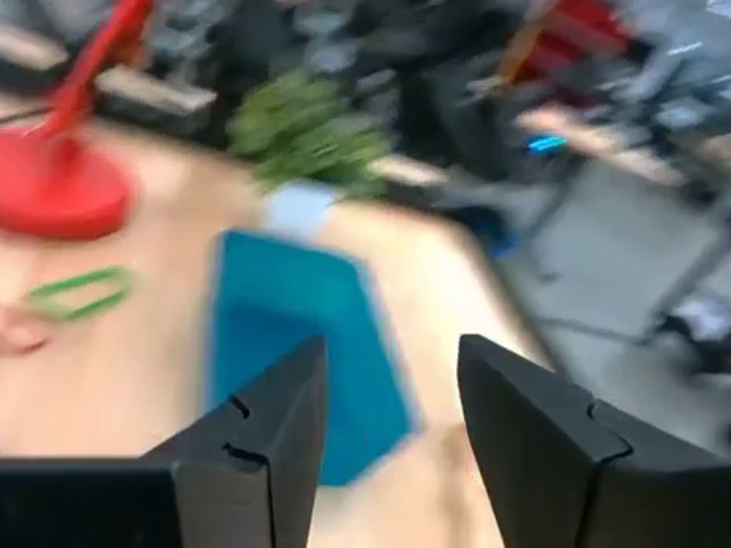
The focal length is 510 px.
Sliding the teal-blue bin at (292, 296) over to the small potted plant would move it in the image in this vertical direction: up.
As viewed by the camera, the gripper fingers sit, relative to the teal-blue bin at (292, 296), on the right.
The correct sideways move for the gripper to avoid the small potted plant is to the right.
